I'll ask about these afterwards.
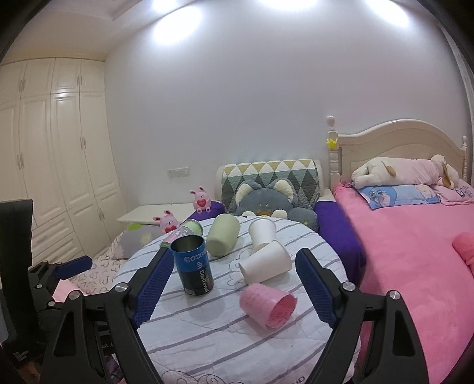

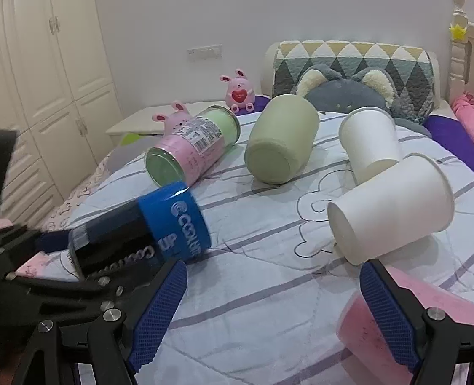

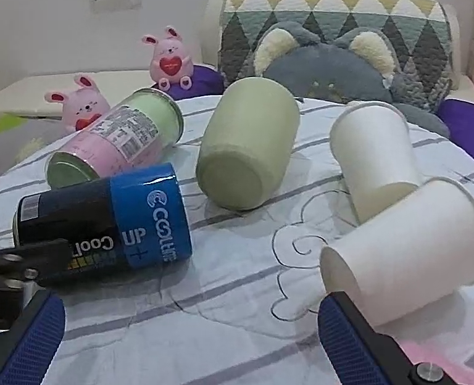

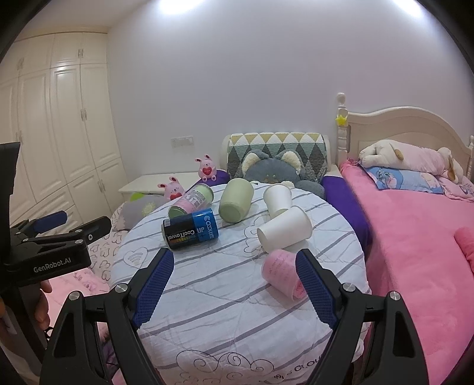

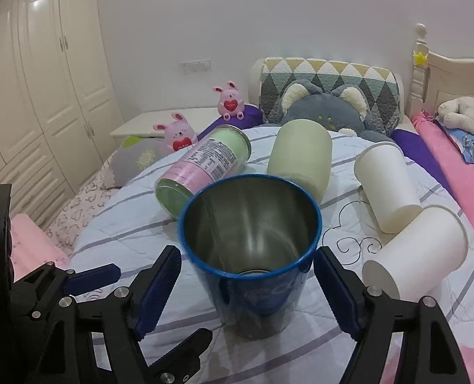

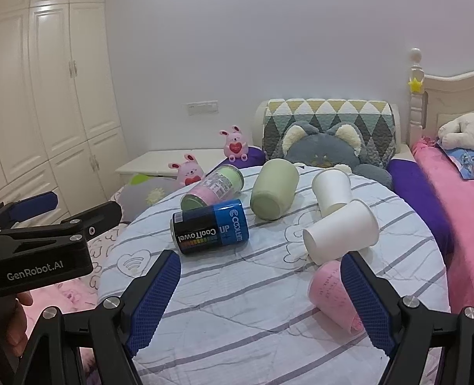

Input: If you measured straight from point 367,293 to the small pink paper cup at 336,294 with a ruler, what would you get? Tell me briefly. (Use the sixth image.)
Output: About 13.1 centimeters apart.
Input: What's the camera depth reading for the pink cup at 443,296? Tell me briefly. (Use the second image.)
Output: Looks like 8.9 centimeters.
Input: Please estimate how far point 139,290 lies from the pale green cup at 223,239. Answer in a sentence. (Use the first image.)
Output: My estimate is 35.5 centimeters.
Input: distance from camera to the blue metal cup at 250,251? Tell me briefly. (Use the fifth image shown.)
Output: 14.1 centimeters.
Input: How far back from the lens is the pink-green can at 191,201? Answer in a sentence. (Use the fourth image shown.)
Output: It's 42.4 centimeters away.
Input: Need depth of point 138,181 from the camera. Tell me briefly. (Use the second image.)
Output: Somewhere near 34.6 centimeters.
